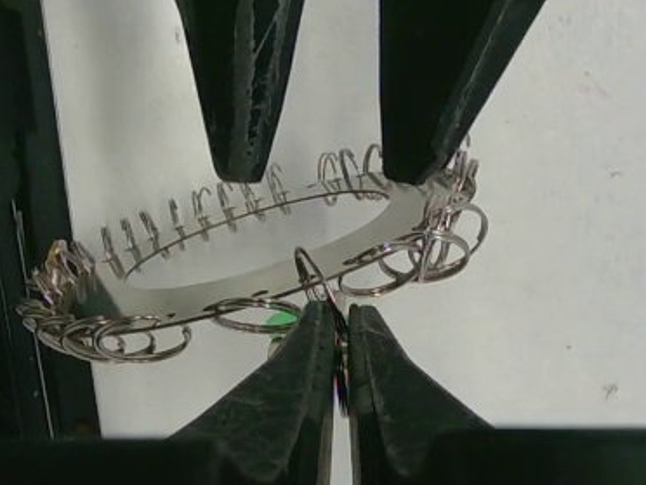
Q1. What's the camera depth reading for the surface at column 389, row 11?
1) 11.7 cm 2) 6.3 cm 3) 21.7 cm 4) 40.2 cm
A1. 1) 11.7 cm

Q2. In terms of depth, which comes first from the camera: the surface at column 478, row 397 or the surface at column 63, row 419?
1) the surface at column 63, row 419 2) the surface at column 478, row 397
A2. 1) the surface at column 63, row 419

Q3. What is the depth value of the surface at column 226, row 124?
1) 39.6 cm 2) 4.9 cm 3) 19.7 cm 4) 9.8 cm
A3. 4) 9.8 cm

Q4. Which is nearer to the camera, would you say: the surface at column 303, row 468 or the surface at column 103, row 379?
1) the surface at column 103, row 379 2) the surface at column 303, row 468
A4. 2) the surface at column 303, row 468

Q5. Does the surface at column 278, row 99 fall at a range of less than 6.3 cm from the camera?
1) No 2) Yes
A5. 1) No

Q6. Estimate how far the surface at column 63, row 419 lies from the surface at column 278, row 99 in the physical scene.
1) 15.7 cm 2) 105.0 cm 3) 29.5 cm 4) 55.7 cm
A6. 3) 29.5 cm

